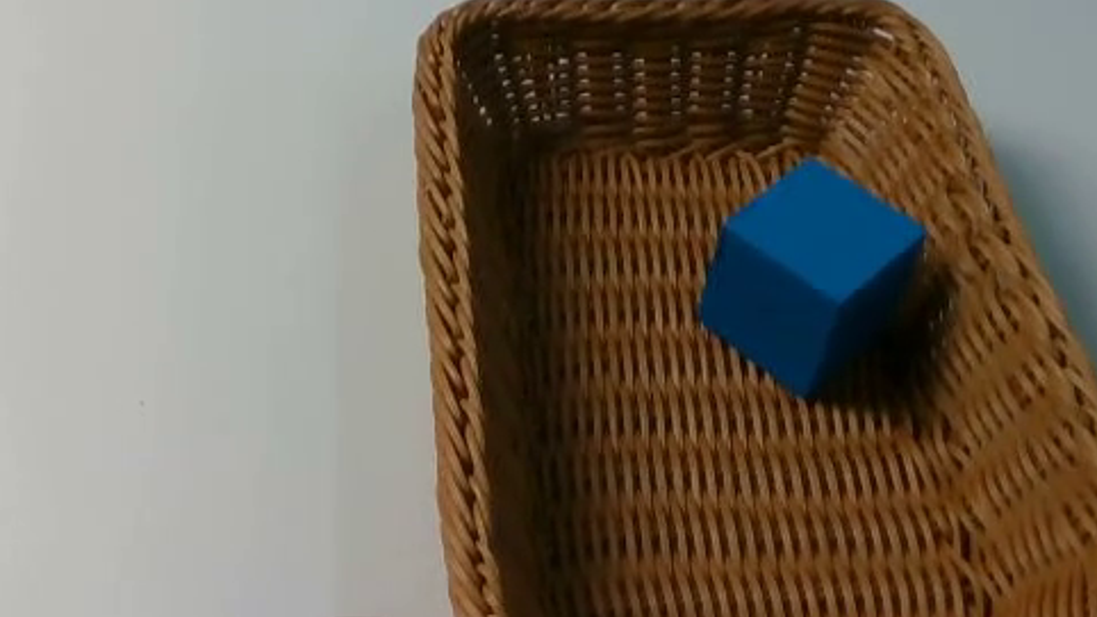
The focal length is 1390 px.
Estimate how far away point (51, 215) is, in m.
0.55
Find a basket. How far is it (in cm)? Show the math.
Pixel: (449, 358)
Edge pixels: (432, 373), (1073, 338)
Size in the image = √((1073 - 432)² + (373 - 338)²) = 642 px
Actual size ≈ 19.8 cm
Depth = focal length × actual size / size in the image = 1390 × 19.8 / 642 = 42.9 cm
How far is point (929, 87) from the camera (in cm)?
51.5
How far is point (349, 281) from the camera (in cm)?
52.8
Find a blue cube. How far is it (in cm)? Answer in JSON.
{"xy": [811, 272], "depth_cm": 45.2}
